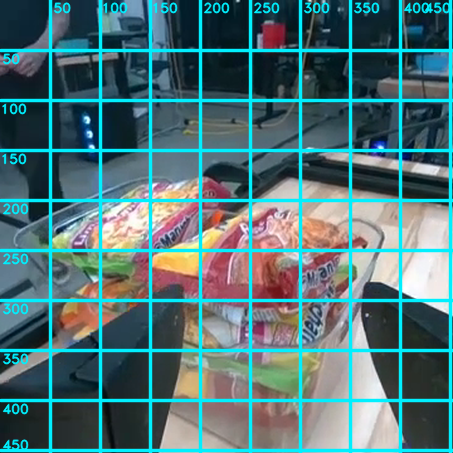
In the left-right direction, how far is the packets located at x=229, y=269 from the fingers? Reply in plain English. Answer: Measured sideways from the fingers, the position of the packets located at x=229, y=269 is 1.9cm to the left.
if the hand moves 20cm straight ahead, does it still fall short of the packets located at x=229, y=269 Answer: Nope.
